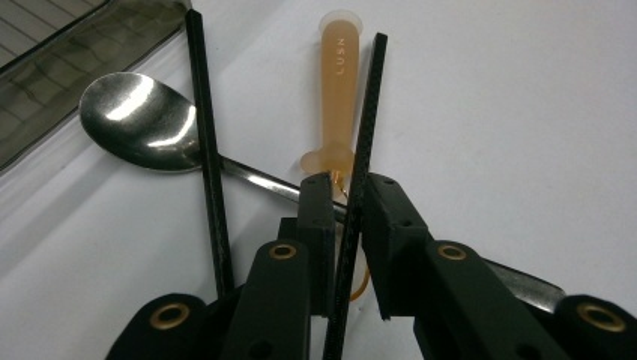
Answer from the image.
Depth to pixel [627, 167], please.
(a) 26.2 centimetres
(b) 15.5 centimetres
b
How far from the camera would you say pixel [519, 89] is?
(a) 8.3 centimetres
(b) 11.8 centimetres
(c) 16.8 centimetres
c
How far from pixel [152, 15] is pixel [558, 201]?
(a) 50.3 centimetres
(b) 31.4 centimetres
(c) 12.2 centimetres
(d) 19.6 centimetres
d
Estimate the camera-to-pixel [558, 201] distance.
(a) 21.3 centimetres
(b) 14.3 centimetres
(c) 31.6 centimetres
b
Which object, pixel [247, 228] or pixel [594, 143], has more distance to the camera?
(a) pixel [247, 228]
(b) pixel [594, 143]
b
